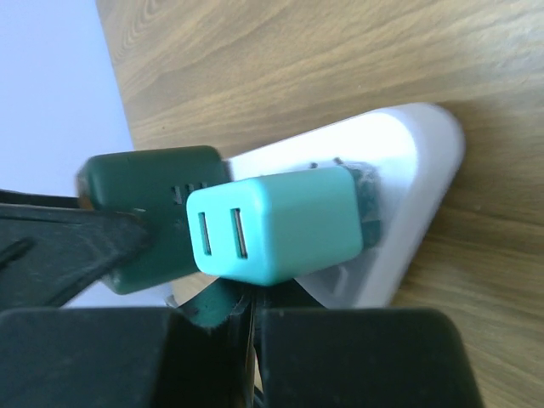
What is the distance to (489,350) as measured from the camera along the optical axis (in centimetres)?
11.6

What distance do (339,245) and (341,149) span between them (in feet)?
0.110

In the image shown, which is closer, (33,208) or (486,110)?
(486,110)

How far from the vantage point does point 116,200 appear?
0.136 meters

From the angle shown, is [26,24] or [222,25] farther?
[26,24]

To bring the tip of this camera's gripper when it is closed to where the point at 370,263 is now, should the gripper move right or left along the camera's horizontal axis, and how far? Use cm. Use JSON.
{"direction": "right", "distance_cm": 3.6}

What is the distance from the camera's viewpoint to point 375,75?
0.121m

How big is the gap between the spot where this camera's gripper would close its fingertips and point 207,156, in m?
0.050

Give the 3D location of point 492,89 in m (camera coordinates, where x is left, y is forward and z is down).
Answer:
(-0.060, 0.092, -0.032)

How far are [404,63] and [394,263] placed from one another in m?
0.066

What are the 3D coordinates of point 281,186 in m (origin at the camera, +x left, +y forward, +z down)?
(-0.002, 0.088, -0.005)

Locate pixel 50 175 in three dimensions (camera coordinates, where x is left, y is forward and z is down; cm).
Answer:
(33.1, 49.3, -4.6)

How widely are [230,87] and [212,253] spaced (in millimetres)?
143

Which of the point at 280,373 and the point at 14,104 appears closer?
the point at 280,373

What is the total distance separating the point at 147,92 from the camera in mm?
370

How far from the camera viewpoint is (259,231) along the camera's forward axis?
0.279 ft

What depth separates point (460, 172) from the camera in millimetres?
105

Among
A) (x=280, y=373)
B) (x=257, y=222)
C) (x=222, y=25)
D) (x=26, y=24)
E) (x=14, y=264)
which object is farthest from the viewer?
(x=26, y=24)

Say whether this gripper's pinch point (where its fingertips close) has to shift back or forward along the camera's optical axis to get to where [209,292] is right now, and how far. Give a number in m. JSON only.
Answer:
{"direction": "back", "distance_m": 0.059}

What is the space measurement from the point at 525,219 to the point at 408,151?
40 mm

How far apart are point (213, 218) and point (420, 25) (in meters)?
0.087

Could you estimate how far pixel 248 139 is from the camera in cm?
21.1

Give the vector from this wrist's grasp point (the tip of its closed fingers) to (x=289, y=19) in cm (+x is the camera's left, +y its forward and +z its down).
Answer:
(-1.3, 0.6, -10.7)

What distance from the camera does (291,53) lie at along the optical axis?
0.160 meters

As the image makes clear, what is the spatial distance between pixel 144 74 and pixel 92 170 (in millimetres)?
270

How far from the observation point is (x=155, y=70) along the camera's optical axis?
0.330 metres

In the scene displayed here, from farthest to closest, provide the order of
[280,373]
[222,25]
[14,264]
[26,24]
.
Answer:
1. [26,24]
2. [222,25]
3. [14,264]
4. [280,373]
